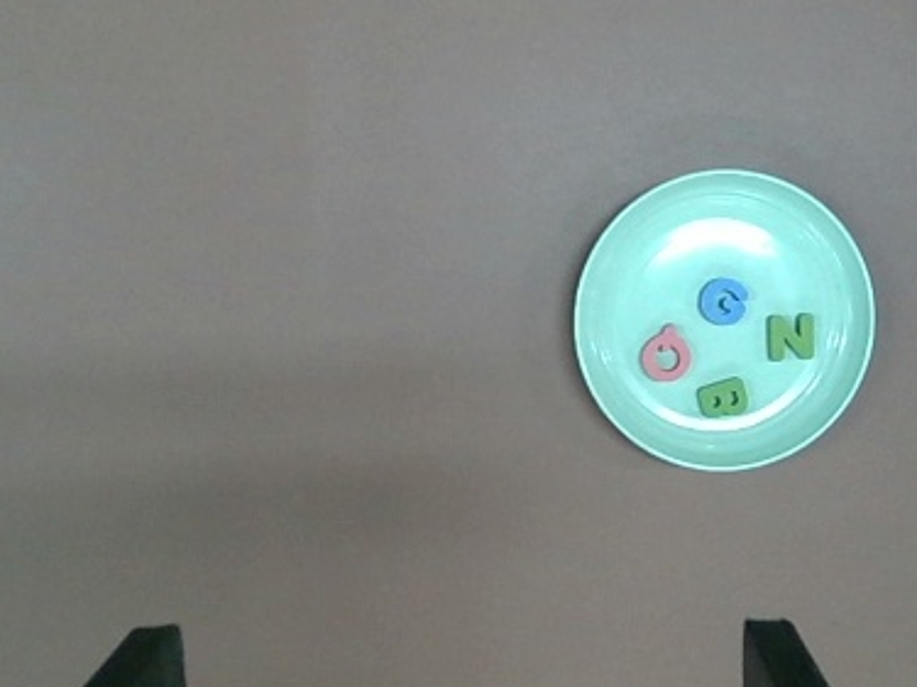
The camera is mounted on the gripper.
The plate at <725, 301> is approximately 19.6 centimetres in width.
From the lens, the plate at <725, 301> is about 63.4 centimetres away.
